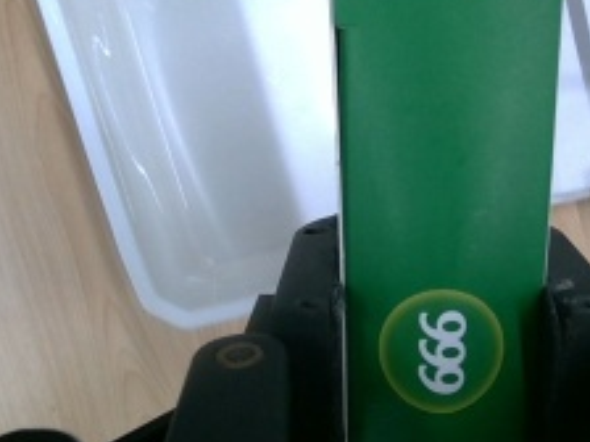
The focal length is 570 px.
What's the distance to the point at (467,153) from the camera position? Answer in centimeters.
Estimated at 7.6 centimeters.
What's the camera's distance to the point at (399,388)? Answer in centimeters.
It's about 8.3 centimeters away.
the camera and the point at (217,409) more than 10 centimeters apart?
no
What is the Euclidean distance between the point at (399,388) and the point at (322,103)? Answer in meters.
0.300 meters or so.
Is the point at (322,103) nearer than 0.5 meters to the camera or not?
yes
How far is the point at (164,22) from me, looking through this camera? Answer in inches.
The camera is 14.2 inches from the point at (164,22).
